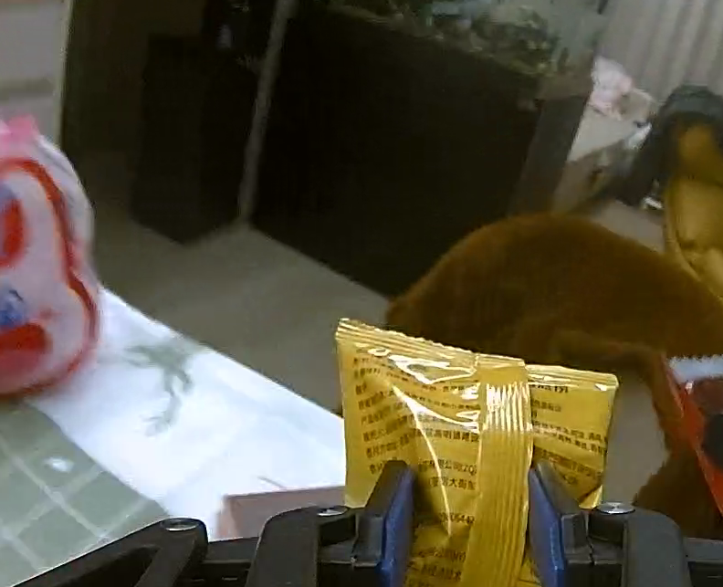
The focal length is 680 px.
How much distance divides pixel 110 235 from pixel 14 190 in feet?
6.83

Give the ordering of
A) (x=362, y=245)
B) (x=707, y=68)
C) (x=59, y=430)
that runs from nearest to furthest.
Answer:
(x=59, y=430) → (x=362, y=245) → (x=707, y=68)

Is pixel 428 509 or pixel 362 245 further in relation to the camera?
pixel 362 245

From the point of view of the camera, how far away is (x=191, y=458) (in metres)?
0.51

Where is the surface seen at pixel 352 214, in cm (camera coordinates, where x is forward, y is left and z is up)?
(242.4, 3.3, 28.2)

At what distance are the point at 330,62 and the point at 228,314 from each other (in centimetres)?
92.3

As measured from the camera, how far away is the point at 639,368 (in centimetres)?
73.0

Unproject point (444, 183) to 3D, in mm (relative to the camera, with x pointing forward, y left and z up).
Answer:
(2183, -263, 358)

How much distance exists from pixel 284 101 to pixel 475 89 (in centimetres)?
76.1

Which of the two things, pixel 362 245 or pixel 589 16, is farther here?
pixel 362 245

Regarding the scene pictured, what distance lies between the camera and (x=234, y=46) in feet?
7.67

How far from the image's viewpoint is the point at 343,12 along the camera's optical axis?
7.196 ft

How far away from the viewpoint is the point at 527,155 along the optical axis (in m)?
2.01

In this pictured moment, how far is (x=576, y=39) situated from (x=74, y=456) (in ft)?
6.75

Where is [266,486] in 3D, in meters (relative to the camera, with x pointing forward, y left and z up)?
(0.501, 0.075, -0.144)

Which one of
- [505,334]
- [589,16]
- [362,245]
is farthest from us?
[362,245]

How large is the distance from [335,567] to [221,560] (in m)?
0.02

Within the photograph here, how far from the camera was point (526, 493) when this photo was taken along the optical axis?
132mm

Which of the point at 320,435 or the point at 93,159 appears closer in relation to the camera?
the point at 320,435

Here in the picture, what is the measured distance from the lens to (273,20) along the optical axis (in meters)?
2.29

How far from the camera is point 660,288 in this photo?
76.6 cm

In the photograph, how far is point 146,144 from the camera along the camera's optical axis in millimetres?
2496

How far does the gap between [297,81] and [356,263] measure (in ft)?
2.28
